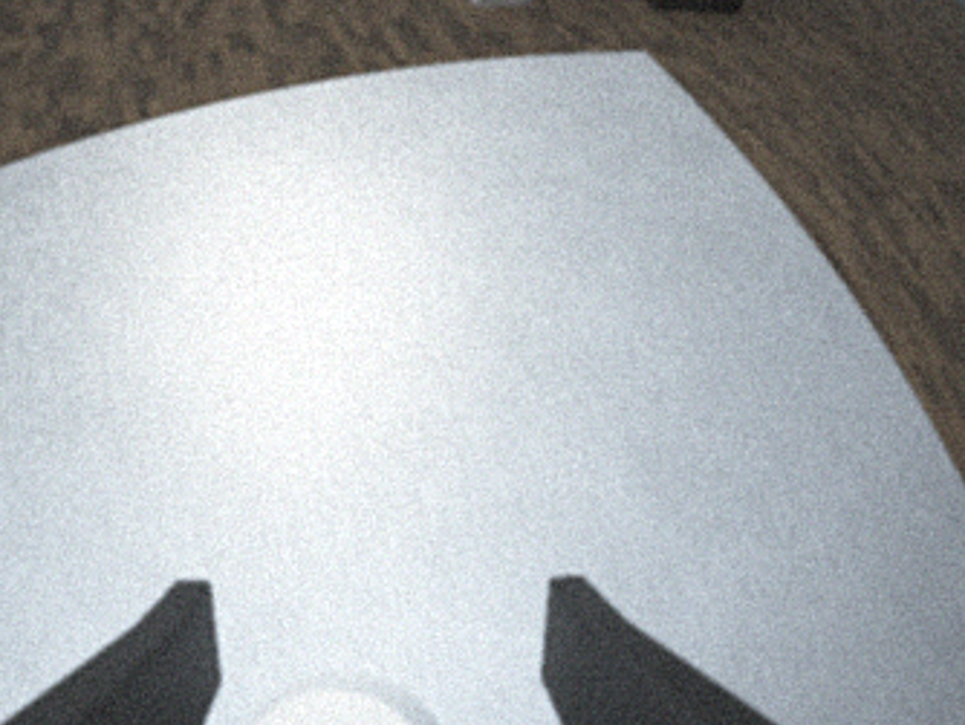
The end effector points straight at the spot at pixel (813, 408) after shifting 21 centimeters right and 2 centimeters up.
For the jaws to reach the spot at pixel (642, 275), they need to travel 13 centimeters right, 8 centimeters up and 21 centimeters forward.
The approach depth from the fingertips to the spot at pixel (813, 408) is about 16 centimeters.
